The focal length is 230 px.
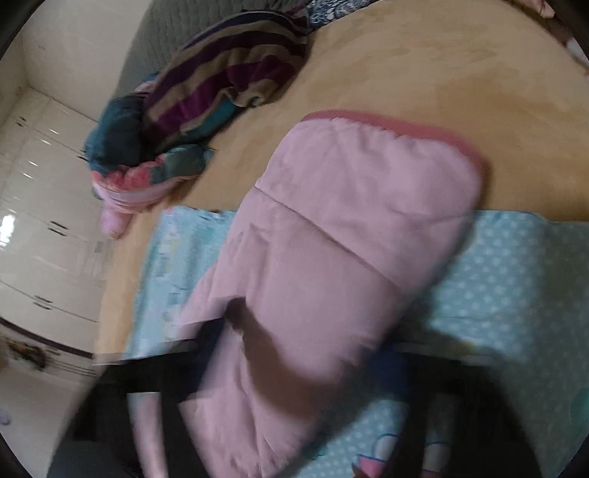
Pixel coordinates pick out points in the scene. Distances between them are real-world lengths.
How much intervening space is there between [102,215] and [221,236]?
1.362 metres

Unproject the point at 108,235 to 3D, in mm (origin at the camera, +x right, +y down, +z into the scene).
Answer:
(-1114, -30, 1064)

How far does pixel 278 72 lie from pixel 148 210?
499mm

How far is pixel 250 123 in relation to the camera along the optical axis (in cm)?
26.3

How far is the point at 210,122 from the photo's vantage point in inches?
13.56

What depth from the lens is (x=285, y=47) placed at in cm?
27.6

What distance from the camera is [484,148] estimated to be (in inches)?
3.10

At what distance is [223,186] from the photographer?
239 mm

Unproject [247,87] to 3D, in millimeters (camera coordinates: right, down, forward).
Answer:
(-69, -225, 287)

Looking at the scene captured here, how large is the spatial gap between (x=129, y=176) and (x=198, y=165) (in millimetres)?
139

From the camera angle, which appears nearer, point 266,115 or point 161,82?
point 266,115

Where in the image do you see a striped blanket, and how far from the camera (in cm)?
(228, 77), 28.6 cm

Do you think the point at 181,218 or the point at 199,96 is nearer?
the point at 181,218

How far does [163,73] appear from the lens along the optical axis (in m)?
0.302

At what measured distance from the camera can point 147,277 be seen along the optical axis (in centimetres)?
31.4

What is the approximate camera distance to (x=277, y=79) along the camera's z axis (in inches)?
10.16

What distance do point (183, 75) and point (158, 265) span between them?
0.319 meters

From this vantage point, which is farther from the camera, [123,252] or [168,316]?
[123,252]
